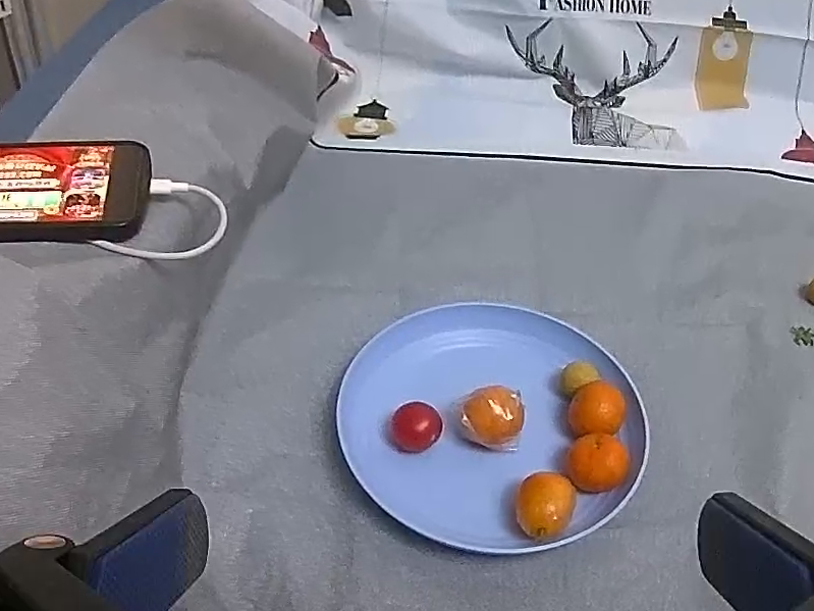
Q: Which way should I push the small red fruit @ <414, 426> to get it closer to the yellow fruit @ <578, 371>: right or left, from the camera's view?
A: right
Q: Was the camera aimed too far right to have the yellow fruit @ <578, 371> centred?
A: no
